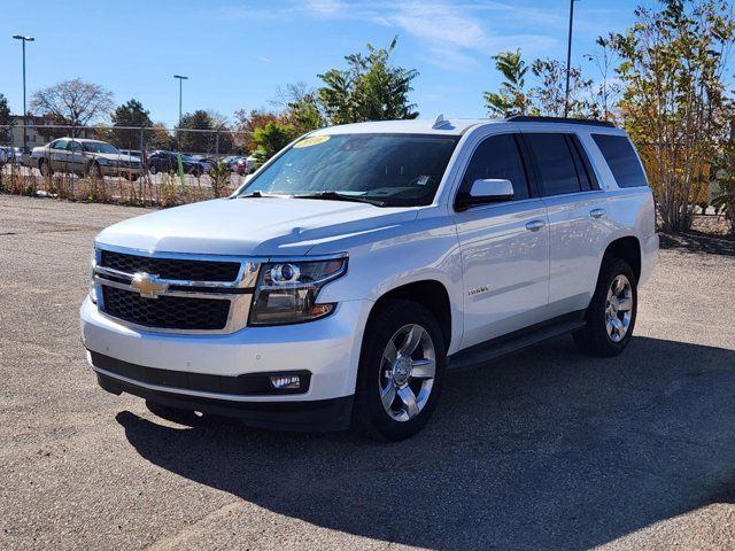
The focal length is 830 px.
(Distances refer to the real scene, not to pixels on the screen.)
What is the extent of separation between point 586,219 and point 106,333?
12.5ft

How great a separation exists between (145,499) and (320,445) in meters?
1.13

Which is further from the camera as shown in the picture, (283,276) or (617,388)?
(617,388)

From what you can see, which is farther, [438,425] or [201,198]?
[201,198]

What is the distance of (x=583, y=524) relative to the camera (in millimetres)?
3824

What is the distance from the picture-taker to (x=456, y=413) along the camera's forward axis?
215 inches

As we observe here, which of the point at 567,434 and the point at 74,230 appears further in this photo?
the point at 74,230

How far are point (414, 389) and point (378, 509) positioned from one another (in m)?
1.15

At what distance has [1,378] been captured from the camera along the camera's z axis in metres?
5.98

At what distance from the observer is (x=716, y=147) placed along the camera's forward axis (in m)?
15.5

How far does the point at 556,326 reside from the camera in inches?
251

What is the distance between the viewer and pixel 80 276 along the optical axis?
34.1 ft

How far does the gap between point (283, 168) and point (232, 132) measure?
1635 cm

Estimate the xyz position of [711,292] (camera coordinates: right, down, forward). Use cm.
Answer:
(443, 21, 1064)

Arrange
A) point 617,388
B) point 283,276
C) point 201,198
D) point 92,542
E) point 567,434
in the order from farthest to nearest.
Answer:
point 201,198 > point 617,388 > point 567,434 > point 283,276 > point 92,542

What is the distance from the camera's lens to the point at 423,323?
486 cm

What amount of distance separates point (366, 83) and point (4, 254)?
9088mm

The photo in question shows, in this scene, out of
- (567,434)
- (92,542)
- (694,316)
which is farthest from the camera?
(694,316)

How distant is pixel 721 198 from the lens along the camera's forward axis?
1580 cm

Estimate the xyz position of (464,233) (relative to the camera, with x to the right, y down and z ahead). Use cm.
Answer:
(61, -26, 520)

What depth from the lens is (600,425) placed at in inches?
207

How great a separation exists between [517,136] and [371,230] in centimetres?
200

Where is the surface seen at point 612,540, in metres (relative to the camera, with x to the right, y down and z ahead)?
(1.09, 1.17, 3.67)
